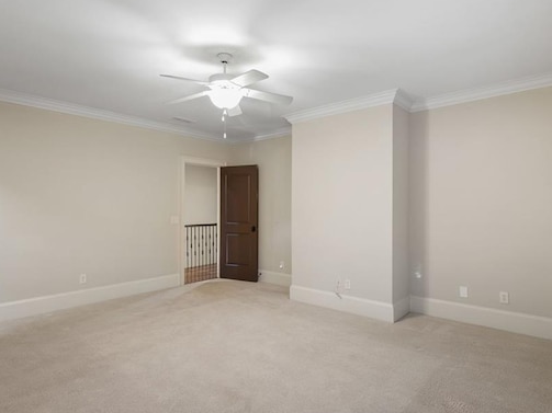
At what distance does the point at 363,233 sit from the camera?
438 centimetres

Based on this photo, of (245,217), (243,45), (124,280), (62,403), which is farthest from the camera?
(245,217)

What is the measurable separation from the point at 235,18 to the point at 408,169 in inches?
118

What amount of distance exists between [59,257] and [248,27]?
3.90 m

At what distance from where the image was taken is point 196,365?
9.72 feet

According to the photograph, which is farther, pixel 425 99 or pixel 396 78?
pixel 425 99

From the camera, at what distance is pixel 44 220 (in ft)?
14.8

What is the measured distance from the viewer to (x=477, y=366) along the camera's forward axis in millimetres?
2928

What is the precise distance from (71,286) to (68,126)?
85.3 inches

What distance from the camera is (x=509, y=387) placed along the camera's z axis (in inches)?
102

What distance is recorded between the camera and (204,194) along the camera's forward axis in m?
8.87

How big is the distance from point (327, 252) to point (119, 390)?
2.96 metres

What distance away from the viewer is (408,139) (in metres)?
4.54

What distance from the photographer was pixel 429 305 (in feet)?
14.3

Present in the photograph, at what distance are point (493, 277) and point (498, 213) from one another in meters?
0.74

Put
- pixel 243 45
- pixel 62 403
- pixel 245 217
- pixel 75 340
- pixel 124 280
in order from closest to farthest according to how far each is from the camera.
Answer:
pixel 62 403
pixel 243 45
pixel 75 340
pixel 124 280
pixel 245 217

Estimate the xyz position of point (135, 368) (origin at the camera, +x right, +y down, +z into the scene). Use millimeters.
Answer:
(-1166, 1348, 2901)

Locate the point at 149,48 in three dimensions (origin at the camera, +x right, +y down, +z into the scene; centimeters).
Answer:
(-107, -135, 299)

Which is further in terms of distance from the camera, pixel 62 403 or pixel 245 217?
pixel 245 217

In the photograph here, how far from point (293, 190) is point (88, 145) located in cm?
297

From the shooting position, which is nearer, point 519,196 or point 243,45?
point 243,45

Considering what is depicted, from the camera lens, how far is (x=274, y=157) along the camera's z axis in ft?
20.6

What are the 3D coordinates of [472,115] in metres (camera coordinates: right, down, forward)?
(2.30, -1.07, 4.07)
